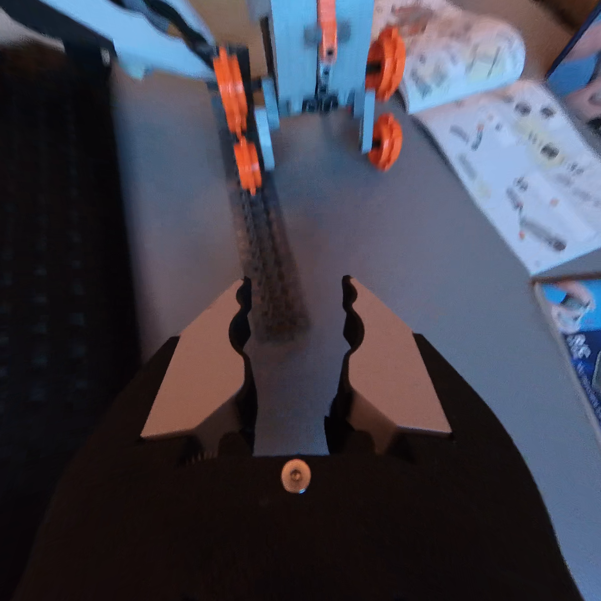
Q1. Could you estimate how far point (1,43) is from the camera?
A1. 10.0 inches, roughly.

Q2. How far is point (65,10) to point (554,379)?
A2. Straight line: 14.9 inches.

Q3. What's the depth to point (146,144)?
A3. It's about 9.4 inches away.

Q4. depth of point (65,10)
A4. Somewhere near 5.9 inches.

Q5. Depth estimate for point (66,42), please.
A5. Depth: 6.2 inches.

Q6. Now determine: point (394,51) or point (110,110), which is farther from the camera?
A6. Point (110,110) is further away.

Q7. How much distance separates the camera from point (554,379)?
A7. I'd say 6.5 inches.

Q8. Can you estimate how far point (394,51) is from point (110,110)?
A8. Roughly 10.4 inches in a straight line.

